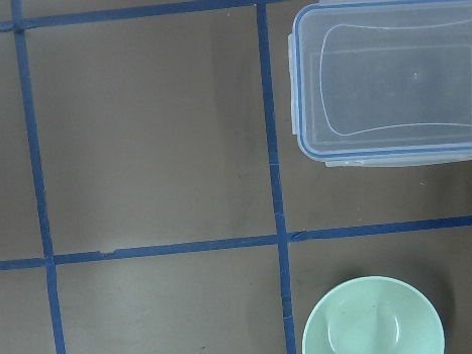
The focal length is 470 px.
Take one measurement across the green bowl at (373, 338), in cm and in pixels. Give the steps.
Physical span ≈ 13.4 cm
Edges: (302, 345), (444, 345)
Apparent span = 444 - 302 = 142 px
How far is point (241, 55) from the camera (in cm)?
47.2
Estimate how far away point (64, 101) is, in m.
0.479
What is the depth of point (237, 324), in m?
0.503
